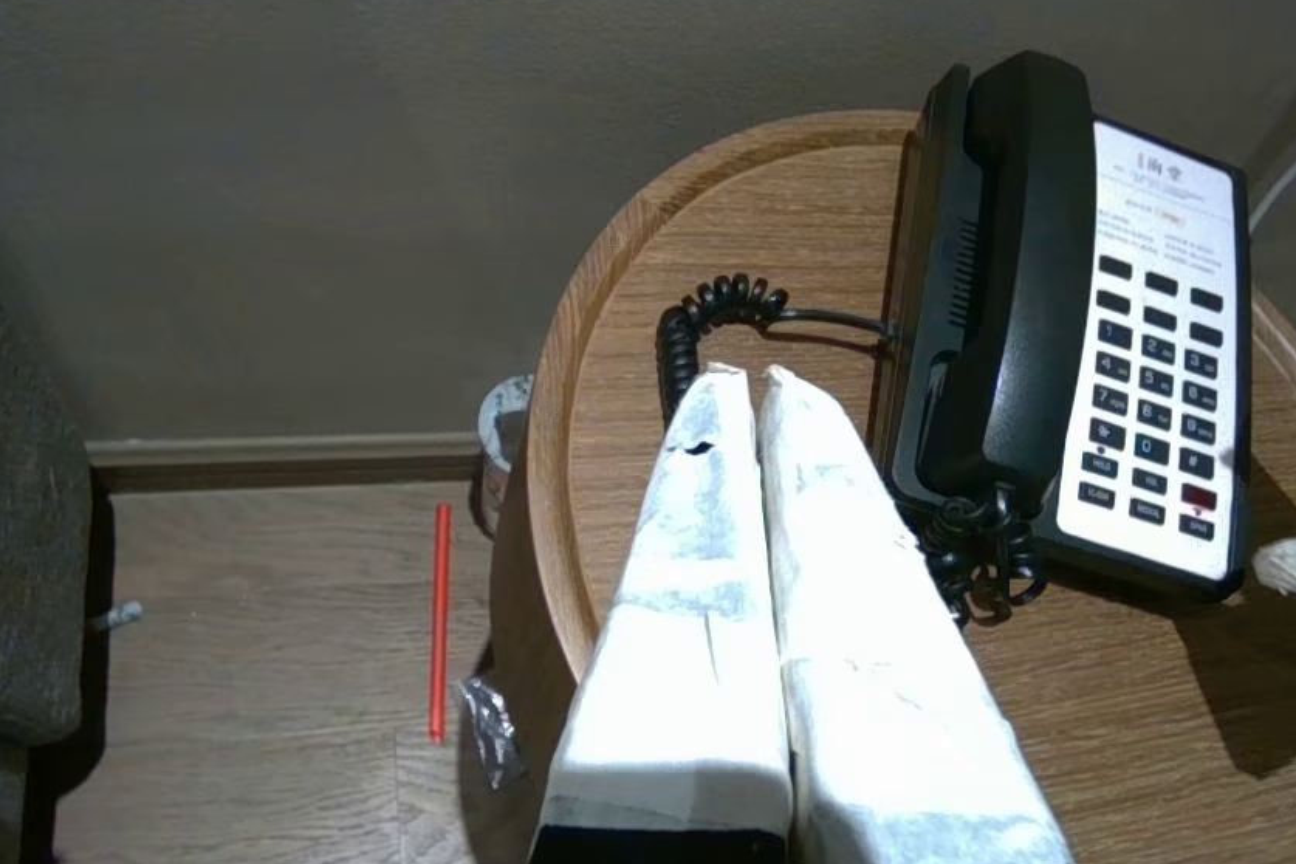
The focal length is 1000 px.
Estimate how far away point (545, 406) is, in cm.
37.4
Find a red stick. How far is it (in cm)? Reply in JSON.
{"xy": [440, 603], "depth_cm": 97.4}
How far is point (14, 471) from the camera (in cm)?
62.6
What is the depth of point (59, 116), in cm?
53.2
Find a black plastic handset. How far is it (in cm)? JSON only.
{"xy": [997, 188], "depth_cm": 38.8}
